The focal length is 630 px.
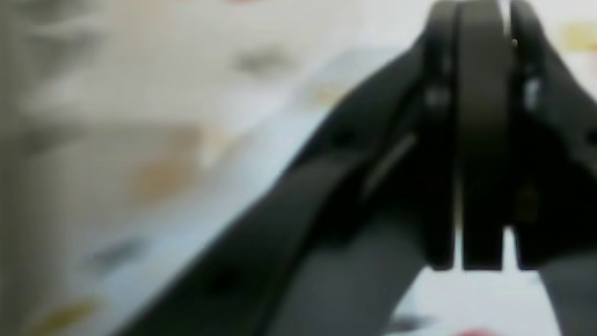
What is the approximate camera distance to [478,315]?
0.526 ft

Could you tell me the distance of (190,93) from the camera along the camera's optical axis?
158 mm

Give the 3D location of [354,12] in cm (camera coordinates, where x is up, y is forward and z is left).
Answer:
(3.6, 14.7, -1.3)

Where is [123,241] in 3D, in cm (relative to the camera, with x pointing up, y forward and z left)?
(-1.6, 16.9, 3.9)

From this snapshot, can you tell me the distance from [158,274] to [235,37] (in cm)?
6.1

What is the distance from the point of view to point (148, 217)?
0.167 meters

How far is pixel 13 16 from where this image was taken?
16.3 cm

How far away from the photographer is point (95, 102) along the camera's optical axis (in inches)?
6.34

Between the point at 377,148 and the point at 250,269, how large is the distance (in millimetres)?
25

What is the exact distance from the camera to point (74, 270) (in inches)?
6.80

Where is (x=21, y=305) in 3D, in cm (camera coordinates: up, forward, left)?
(-3.2, 18.4, 6.4)

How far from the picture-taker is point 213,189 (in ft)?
0.535

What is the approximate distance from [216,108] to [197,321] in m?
0.095

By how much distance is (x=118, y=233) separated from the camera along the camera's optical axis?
0.169m

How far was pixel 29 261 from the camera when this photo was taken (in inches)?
7.03
